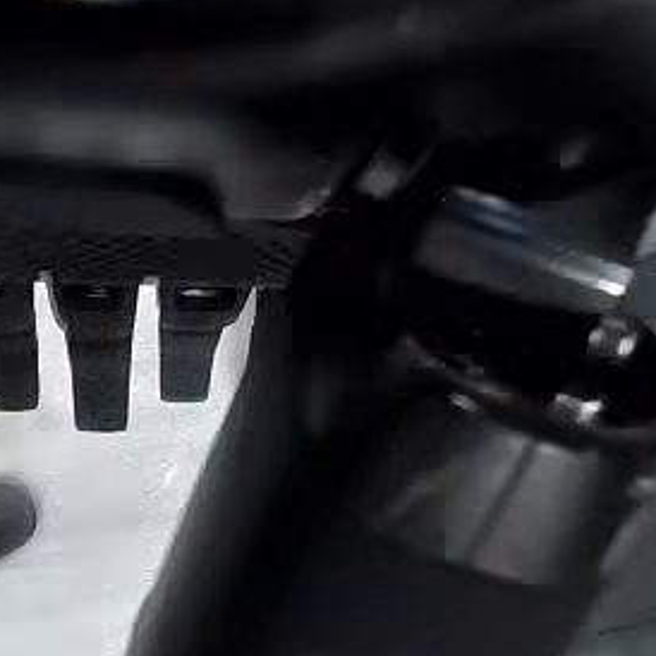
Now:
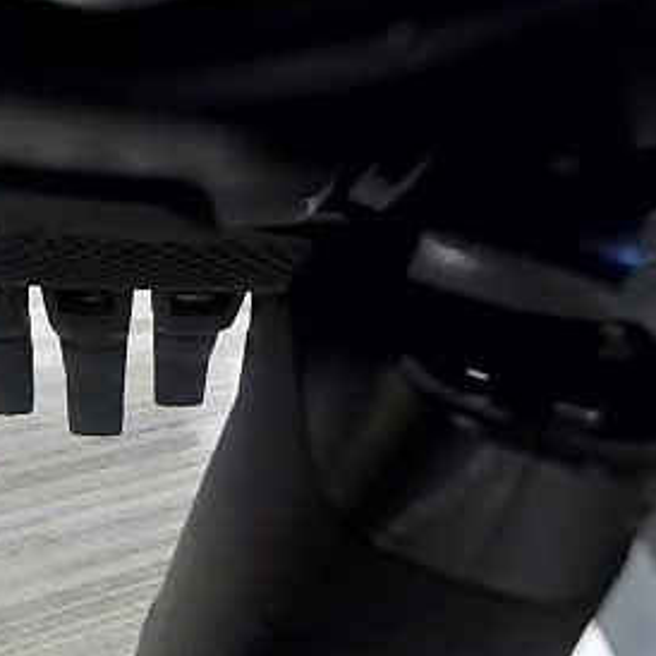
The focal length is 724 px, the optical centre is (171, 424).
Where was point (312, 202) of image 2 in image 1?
on the gripper
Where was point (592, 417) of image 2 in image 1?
on the gripper
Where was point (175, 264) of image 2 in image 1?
on the gripper
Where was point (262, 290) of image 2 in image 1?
on the gripper
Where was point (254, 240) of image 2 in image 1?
on the gripper
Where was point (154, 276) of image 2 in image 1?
on the gripper
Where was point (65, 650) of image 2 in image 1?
out of view
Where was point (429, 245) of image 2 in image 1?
on the gripper
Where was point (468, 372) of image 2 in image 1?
on the gripper
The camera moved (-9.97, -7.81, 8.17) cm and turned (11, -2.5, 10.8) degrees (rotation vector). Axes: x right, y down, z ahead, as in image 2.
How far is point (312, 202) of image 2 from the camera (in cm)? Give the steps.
Match in image 1: it moves with the camera, so can't triangulate
Estimated depth ≈ 6.0 cm
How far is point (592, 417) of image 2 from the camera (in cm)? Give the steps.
Match in image 1: it moves with the camera, so can't triangulate
Estimated depth ≈ 5.2 cm
